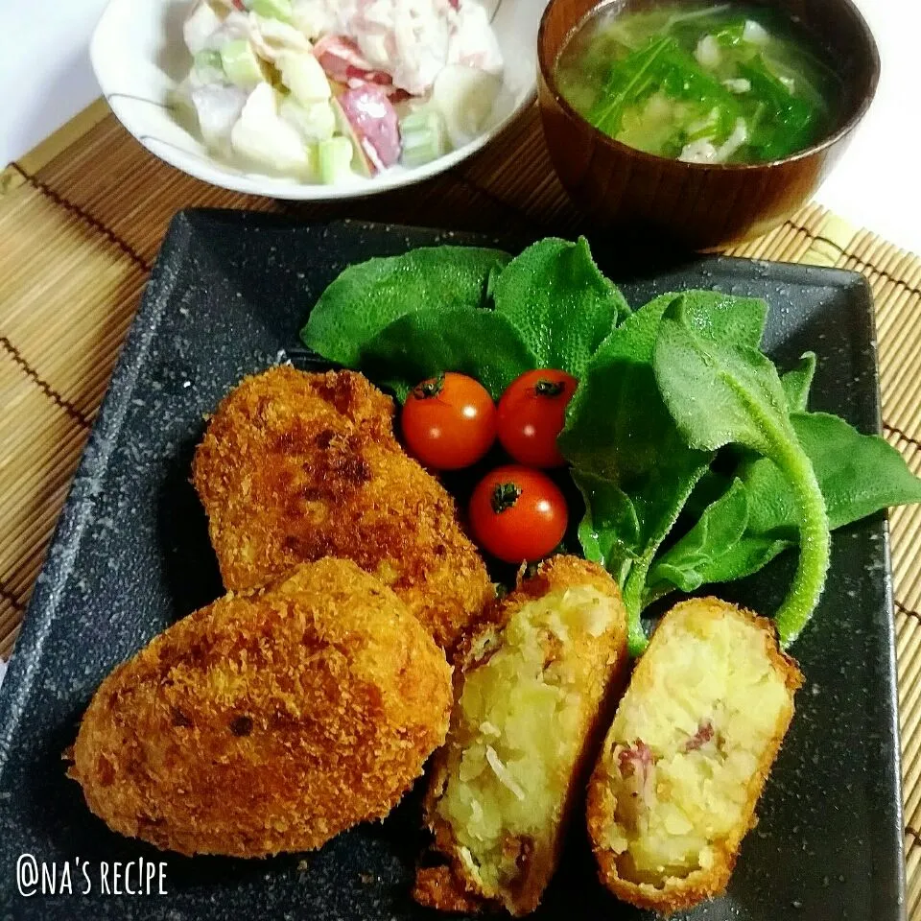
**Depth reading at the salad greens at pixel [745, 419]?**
32.8 cm

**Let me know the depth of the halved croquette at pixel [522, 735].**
30.8 cm

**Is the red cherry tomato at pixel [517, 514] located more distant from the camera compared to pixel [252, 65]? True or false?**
false

